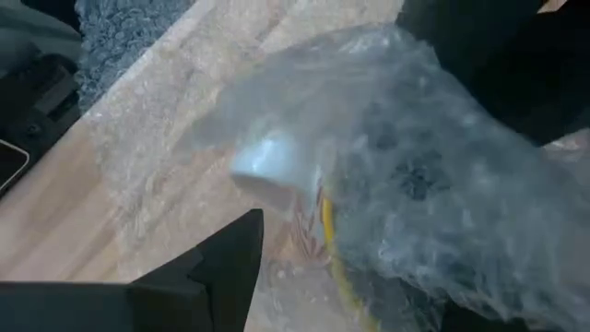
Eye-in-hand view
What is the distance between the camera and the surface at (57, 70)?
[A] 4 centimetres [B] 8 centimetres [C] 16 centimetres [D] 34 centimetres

[C] 16 centimetres

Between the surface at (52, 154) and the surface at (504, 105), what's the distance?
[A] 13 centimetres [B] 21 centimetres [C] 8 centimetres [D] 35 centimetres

[B] 21 centimetres

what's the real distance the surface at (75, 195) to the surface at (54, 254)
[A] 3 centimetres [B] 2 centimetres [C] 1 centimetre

[A] 3 centimetres

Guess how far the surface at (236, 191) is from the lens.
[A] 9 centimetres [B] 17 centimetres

[B] 17 centimetres

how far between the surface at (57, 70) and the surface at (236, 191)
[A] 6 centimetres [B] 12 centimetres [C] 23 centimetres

[B] 12 centimetres

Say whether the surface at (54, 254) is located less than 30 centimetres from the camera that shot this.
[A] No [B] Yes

[B] Yes

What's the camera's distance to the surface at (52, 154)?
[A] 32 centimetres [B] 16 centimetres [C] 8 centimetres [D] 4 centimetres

[B] 16 centimetres

